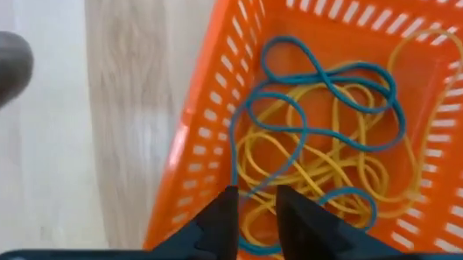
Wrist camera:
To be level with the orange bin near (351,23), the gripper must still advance 2.1 inches.
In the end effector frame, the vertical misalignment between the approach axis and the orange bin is 2.6 inches up.
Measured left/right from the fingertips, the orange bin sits 1.8 inches to the right.
